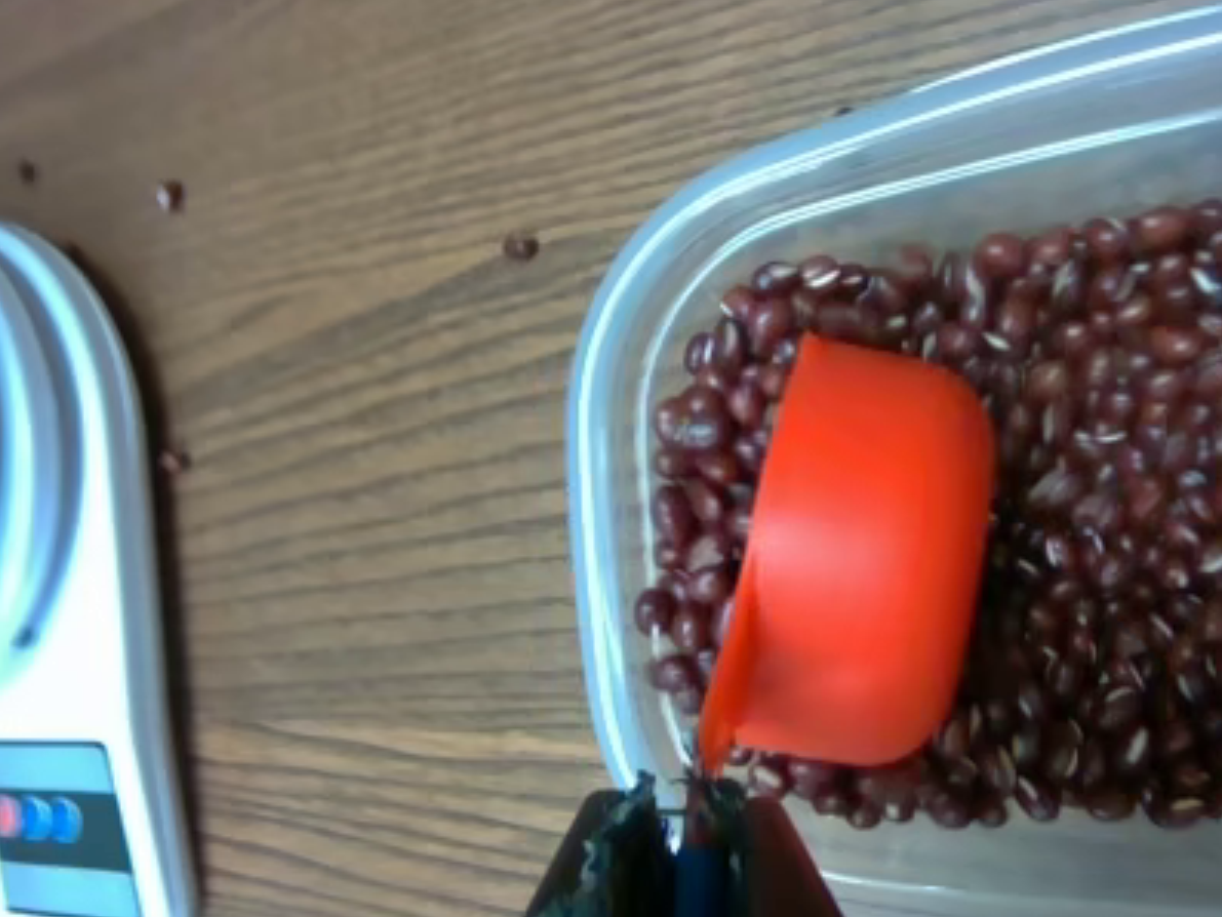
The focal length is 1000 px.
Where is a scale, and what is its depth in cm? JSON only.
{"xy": [1, 752], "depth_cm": 29.8}
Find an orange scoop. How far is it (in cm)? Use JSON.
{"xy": [835, 672], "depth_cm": 12.9}
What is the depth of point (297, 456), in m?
0.28
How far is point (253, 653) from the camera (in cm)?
28.3
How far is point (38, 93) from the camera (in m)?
0.32
